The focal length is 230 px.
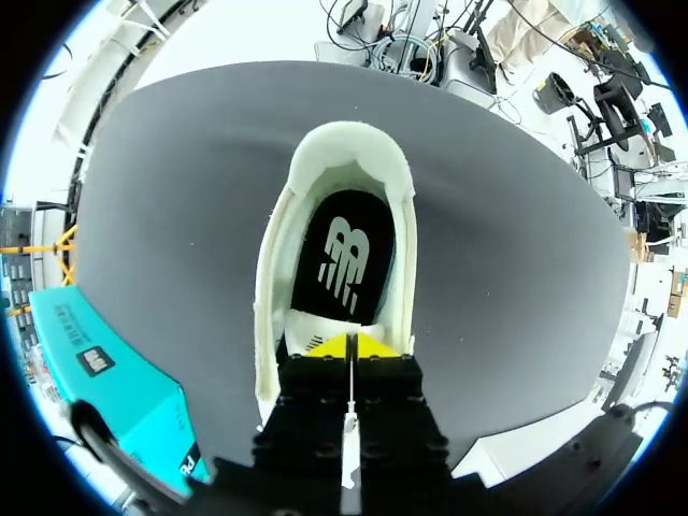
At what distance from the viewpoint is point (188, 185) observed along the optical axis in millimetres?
186

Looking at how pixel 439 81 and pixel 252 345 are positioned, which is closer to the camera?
pixel 252 345

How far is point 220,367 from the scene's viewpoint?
19.2cm

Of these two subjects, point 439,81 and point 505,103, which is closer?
point 439,81

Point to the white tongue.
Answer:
[310,326]

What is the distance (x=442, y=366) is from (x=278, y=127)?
282 millimetres

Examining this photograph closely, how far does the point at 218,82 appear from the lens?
0.599 feet

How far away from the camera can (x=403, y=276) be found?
0.110m

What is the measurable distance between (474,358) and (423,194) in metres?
0.176

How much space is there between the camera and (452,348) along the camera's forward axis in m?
0.192

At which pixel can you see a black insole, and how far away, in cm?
(344, 259), 14.1 cm

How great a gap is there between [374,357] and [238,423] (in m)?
0.247

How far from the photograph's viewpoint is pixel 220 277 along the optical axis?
189 millimetres

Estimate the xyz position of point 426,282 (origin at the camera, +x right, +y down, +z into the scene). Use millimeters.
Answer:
(68, 25, 190)

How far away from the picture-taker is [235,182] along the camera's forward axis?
0.611 feet

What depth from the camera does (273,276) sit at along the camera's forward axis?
11.0cm

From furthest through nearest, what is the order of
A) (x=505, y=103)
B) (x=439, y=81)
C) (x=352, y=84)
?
(x=505, y=103), (x=439, y=81), (x=352, y=84)

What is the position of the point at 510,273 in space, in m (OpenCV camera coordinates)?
(0.166, 0.021, 0.190)

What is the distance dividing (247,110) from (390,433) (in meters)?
0.269
